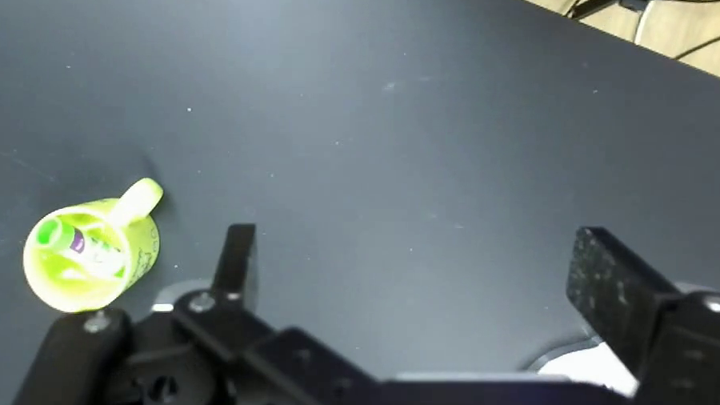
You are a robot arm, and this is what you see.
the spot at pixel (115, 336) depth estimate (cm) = 10.1
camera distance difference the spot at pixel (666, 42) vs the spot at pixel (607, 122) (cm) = 85.6
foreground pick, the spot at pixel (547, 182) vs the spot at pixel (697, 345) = spot at pixel (697, 345)
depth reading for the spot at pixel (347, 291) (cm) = 58.2
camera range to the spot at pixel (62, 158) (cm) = 54.0
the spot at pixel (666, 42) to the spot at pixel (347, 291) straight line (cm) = 122.1
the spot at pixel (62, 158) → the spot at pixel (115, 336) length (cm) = 50.5
